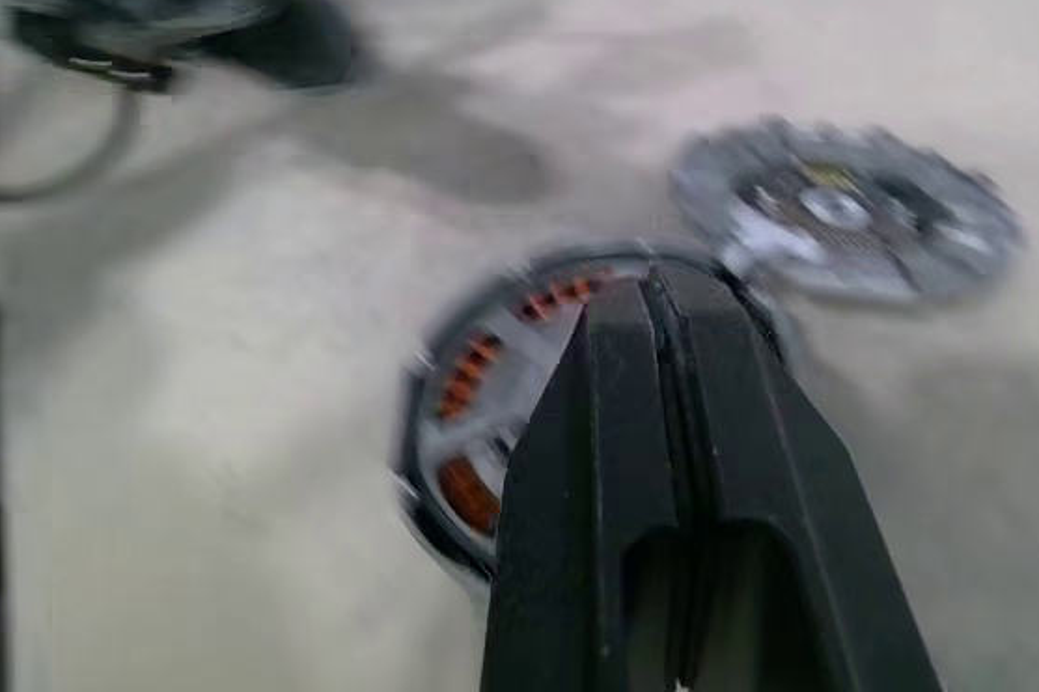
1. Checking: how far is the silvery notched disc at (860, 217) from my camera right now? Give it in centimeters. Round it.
About 17 centimeters
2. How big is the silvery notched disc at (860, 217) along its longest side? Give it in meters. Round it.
About 0.08 meters
